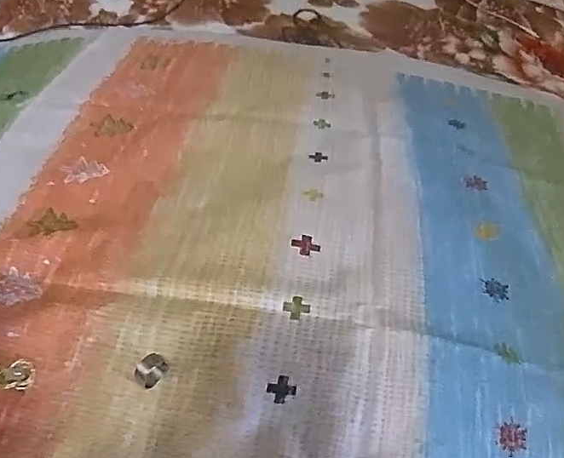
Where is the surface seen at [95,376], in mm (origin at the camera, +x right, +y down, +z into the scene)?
(-107, 84, 280)

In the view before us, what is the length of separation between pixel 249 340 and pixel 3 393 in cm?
15.1

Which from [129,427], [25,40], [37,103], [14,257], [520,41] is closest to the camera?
[129,427]

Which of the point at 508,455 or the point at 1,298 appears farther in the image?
the point at 1,298

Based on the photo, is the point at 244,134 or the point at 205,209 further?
the point at 244,134

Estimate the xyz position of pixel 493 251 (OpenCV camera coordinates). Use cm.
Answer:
(16.6, 1.0, 38.9)

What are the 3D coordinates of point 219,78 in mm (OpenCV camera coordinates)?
(-62, -166, 556)

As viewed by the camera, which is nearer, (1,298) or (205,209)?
(1,298)

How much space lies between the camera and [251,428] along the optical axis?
0.866 feet

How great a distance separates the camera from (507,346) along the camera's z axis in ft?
1.056

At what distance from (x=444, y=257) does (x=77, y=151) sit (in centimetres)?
32.1

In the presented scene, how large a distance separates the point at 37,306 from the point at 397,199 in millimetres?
284

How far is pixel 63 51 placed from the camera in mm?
611

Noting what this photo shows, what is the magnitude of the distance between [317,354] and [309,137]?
236mm

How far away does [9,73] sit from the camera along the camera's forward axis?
573 mm

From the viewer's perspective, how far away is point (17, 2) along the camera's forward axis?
2.462 feet

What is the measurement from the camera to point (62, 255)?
1.149 ft

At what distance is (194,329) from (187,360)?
0.022 meters

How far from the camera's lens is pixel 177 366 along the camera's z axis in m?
0.290

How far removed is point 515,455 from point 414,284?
132 millimetres

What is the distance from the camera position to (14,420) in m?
0.253

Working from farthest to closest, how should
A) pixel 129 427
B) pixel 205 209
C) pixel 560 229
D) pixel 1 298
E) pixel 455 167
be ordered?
pixel 455 167 → pixel 560 229 → pixel 205 209 → pixel 1 298 → pixel 129 427

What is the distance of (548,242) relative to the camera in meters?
0.410
